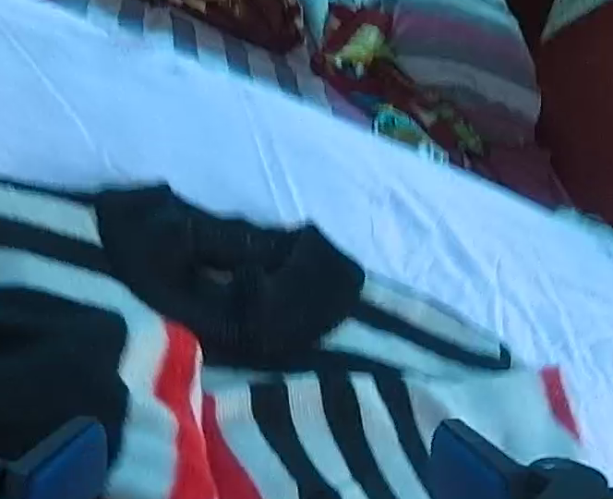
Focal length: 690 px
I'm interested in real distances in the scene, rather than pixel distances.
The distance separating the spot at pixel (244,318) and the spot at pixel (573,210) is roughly 135.6 cm.
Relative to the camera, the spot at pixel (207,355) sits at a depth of 29.1 cm.
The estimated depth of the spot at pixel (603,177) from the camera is 152.7 cm.
